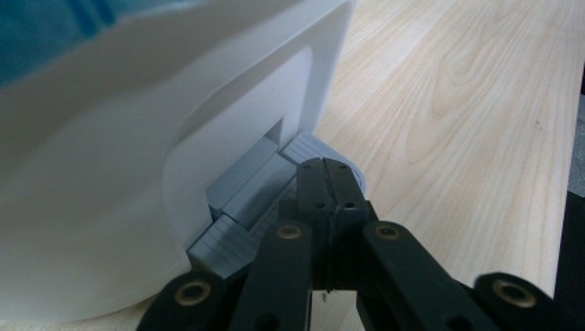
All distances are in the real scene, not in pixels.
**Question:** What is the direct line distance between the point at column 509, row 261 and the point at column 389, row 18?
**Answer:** ~197 millimetres.

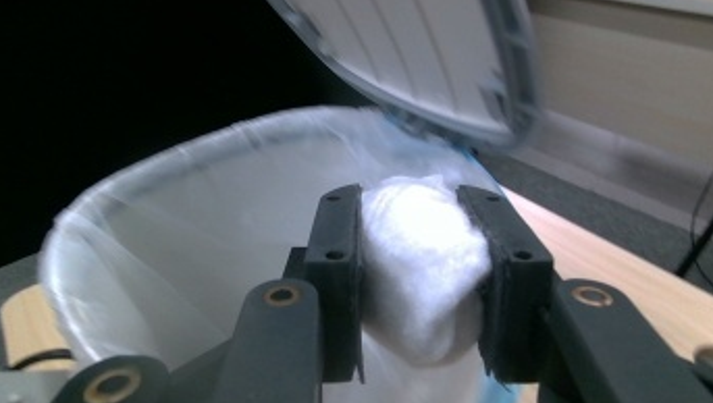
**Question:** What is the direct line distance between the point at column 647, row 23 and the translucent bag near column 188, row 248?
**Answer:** ~1584 millimetres.

